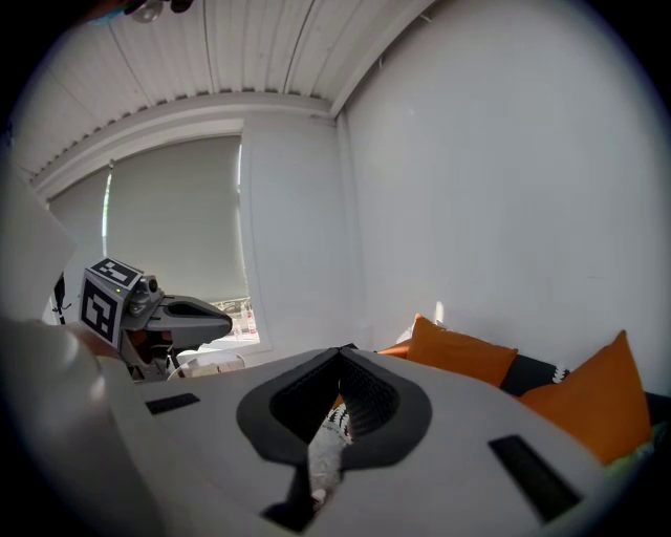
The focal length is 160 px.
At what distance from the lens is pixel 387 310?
1146 millimetres

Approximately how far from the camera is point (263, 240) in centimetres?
121.8

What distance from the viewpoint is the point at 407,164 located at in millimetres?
800

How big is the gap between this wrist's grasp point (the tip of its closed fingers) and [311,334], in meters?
1.429

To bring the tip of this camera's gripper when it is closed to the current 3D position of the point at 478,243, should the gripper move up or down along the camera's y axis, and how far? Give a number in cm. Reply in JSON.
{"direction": "up", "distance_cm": 15.9}

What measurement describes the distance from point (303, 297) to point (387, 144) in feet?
4.463

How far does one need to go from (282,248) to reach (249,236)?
29.4 cm

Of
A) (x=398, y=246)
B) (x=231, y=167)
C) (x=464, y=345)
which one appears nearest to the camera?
(x=464, y=345)

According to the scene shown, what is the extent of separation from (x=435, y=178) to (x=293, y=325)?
1.482m

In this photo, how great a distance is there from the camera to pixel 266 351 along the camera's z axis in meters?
1.285

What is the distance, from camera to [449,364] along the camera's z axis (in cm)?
53.4

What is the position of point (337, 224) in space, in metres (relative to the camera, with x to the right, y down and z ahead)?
(-0.004, -0.395, 1.397)

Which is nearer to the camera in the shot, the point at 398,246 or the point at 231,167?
the point at 398,246

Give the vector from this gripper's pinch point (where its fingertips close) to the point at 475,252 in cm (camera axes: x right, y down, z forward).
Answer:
(60.9, -12.5, 45.3)

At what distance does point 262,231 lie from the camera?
1210mm

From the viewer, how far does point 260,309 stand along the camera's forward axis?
124.6 centimetres

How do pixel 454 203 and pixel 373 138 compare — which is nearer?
pixel 454 203

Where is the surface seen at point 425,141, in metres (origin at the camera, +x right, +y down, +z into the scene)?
(0.474, -0.691, 0.652)

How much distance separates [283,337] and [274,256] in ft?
2.381

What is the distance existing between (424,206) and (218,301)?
179.3 cm

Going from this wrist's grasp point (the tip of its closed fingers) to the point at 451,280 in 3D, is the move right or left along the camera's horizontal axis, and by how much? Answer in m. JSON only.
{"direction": "right", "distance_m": 0.572}

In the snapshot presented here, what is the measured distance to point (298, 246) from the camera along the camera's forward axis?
1.307 metres

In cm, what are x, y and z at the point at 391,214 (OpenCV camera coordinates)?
(36.2, -36.2, 99.6)

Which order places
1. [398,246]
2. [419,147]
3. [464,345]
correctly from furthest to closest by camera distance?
[398,246], [419,147], [464,345]

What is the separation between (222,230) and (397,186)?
148.7 centimetres

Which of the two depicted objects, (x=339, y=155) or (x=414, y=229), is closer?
(x=414, y=229)

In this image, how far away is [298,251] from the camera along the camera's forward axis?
130.9 cm
